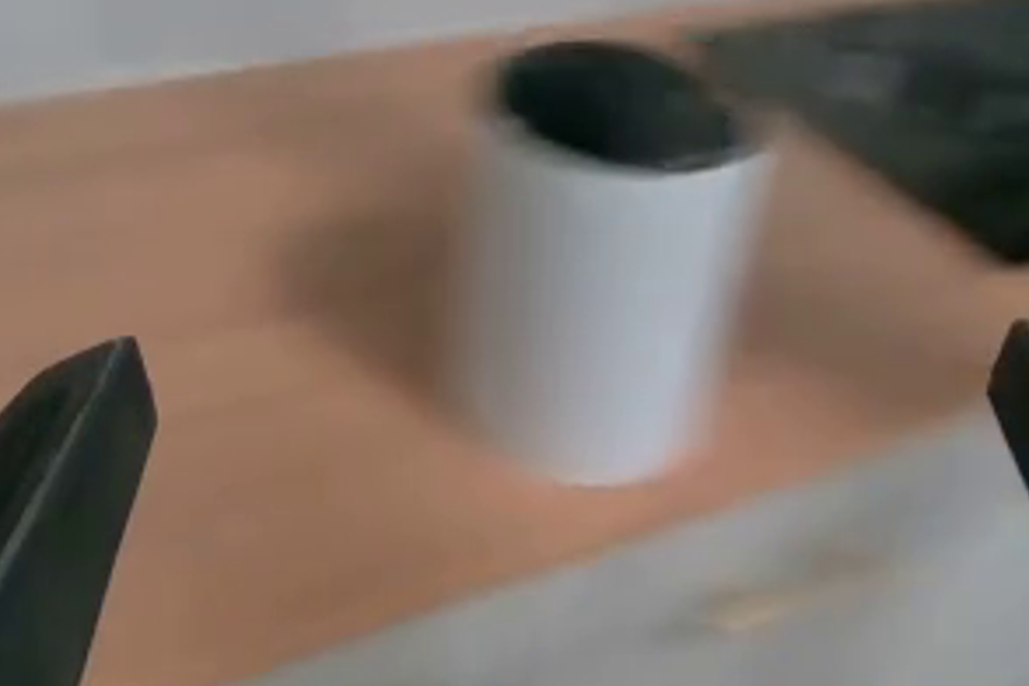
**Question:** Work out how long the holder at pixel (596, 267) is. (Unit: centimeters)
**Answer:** 23.1 cm

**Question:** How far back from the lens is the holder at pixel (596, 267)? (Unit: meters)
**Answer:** 0.537 m

